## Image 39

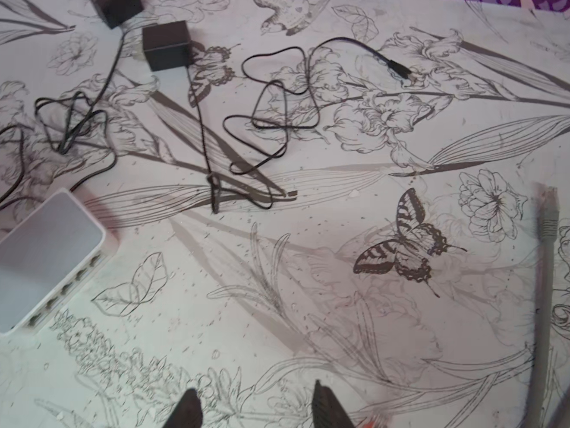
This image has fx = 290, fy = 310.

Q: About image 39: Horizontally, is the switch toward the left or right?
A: left
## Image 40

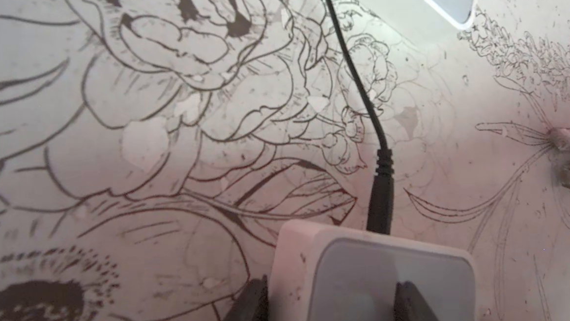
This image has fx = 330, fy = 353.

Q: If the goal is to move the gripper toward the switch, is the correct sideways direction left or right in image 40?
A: right
